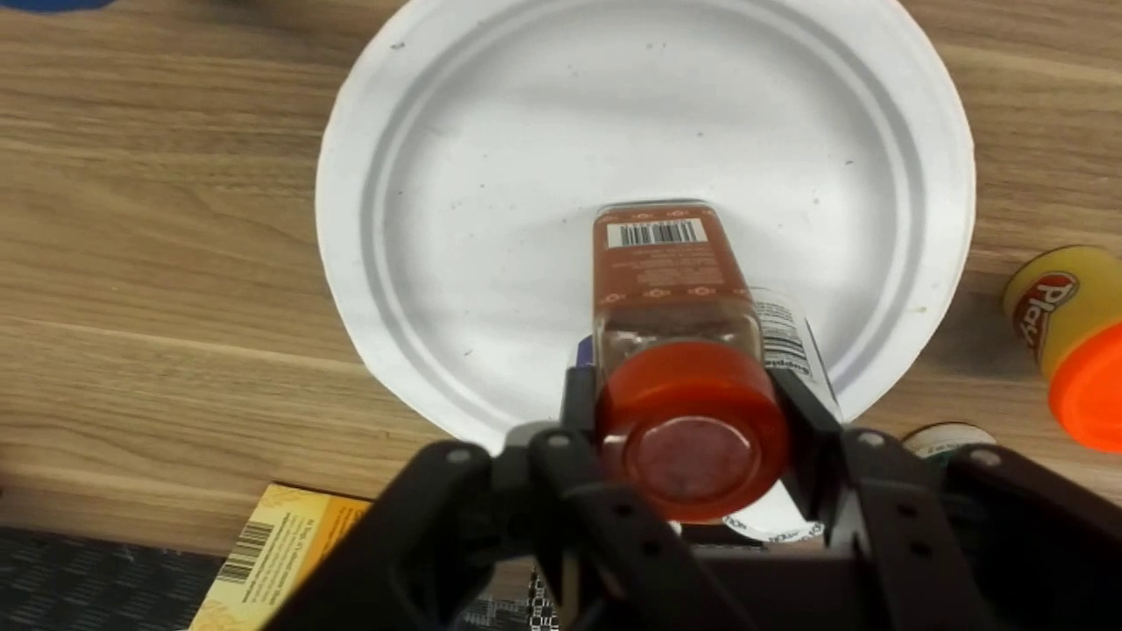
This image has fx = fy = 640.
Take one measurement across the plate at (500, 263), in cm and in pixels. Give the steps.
True size: about 21.5 cm
Edges: (316, 224), (973, 224)
Apparent size = 973 - 316 = 657 px
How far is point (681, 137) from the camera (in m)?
0.212
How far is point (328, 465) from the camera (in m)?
0.329
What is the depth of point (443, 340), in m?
0.268
